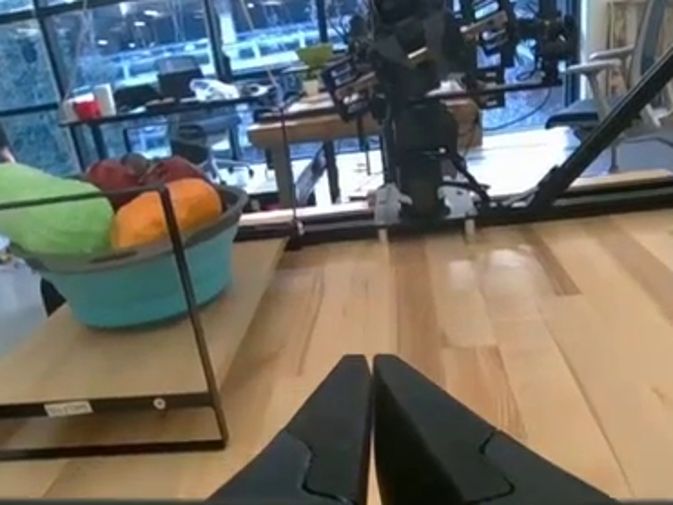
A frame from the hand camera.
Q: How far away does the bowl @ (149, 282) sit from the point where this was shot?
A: Roughly 43.6 centimetres
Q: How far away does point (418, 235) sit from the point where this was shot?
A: Roughly 75.0 centimetres
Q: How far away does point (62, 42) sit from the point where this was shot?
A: Roughly 433.5 centimetres
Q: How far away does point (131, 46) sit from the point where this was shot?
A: Roughly 433.3 centimetres
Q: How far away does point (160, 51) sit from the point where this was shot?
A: Roughly 433.8 centimetres
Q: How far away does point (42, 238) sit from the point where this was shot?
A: Roughly 42.2 centimetres
